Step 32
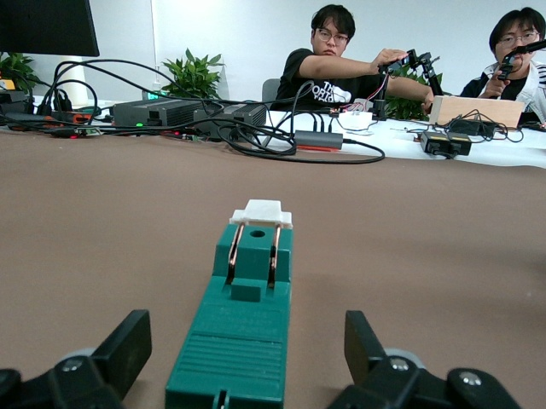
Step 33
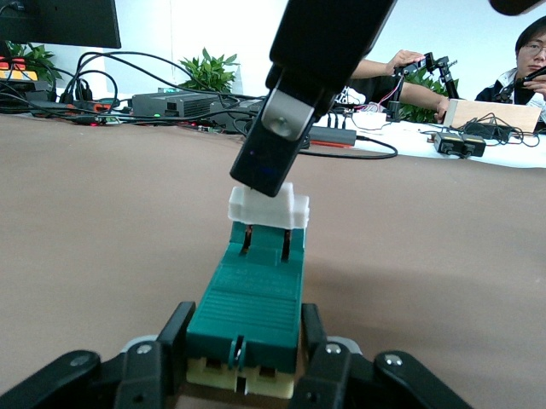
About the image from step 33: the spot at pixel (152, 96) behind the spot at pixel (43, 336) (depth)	56.9 cm
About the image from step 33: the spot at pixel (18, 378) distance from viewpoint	13.6 cm
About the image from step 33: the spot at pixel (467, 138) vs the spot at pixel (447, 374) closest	The spot at pixel (447, 374)
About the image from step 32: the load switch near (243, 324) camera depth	14.9 cm
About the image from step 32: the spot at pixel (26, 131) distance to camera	64.8 cm
